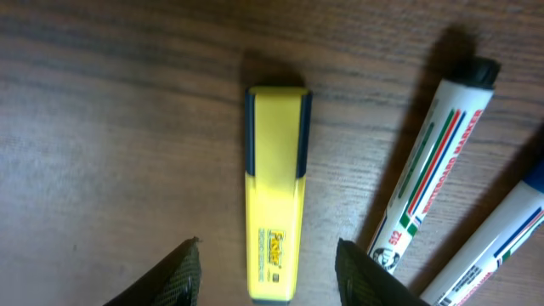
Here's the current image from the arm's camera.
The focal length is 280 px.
If a gradient fades the image to black at its bottom edge, which of the blue-capped marker near (512, 222) or the whiteboard marker near (463, 93) would be dimmed more?
A) the whiteboard marker
B) the blue-capped marker
Answer:
B
A hand reaching in from which edge of the photo is more likely to knock the whiteboard marker near (463, 93), left or right?
A) right
B) left
Answer:
A
